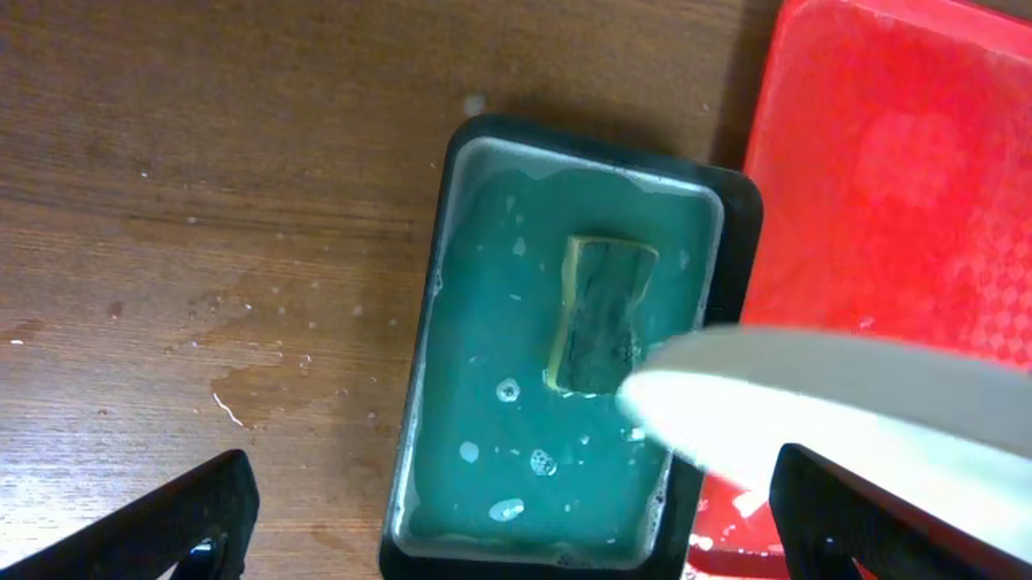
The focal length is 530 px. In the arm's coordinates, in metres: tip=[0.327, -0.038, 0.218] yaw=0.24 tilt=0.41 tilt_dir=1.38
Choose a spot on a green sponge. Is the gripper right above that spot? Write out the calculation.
Green sponge: at (600, 314)
Going straight down, the gripper lands at: (451, 315)
Offset right in the image ≈ 0.089 m
Offset up in the image ≈ 0.001 m
Image right, in the arm's axes = (cos(yaw), sin(yaw)) = (cos(0.24), sin(0.24)) = (0.971, 0.238)
Image up, in the arm's axes = (-sin(yaw), cos(yaw)) = (-0.238, 0.971)
Move = offset right × image right + offset up × image up = 0.089 × (0.971, 0.238) + 0.001 × (-0.238, 0.971) = (0.086, 0.022) m
Goal = tip + move = (0.327, -0.038) + (0.086, 0.022) = (0.413, -0.016) m
Length of the move = √(0.086² + 0.022²) = 0.089 m
Lined up (within 0.02 m)? 0.089 ≥ 0.02, so no
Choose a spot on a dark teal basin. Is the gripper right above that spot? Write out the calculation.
Dark teal basin: at (444, 323)
Going straight down, the gripper lands at: (451, 315)
Offset right in the image ≈ -0.004 m
Offset up in the image ≈ -0.004 m
Image right, in the arm's axes = (cos(yaw), sin(yaw)) = (cos(0.24), sin(0.24)) = (0.971, 0.238)
Image up, in the arm's axes = (-sin(yaw), cos(yaw)) = (-0.238, 0.971)
Move = offset right × image right + offset up × image up = -0.004 × (0.971, 0.238) + (-0.004) × (-0.238, 0.971) = (-0.003, -0.005) m
Goal = tip + move = (0.327, -0.038) + (-0.003, -0.005) = (0.324, -0.043) m
Length of the move = √((-0.003)² + (-0.005)²) = 0.006 m
Lined up (within 0.02 m)? 0.006 < 0.02, so yes
